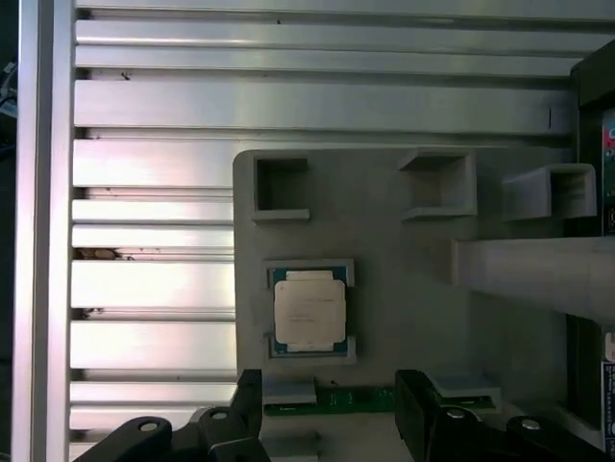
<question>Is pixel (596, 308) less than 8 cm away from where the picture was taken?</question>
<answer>no</answer>
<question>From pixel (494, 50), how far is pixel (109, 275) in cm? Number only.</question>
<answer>30.0</answer>
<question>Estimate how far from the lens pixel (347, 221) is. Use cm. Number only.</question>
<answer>24.6</answer>
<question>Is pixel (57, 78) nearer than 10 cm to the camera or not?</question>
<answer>no</answer>
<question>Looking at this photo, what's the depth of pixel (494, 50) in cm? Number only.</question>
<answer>25.7</answer>
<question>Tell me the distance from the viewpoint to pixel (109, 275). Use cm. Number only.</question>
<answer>24.8</answer>
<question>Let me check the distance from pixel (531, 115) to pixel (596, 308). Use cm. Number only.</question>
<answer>18.2</answer>
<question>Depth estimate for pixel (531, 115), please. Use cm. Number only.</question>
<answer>25.7</answer>
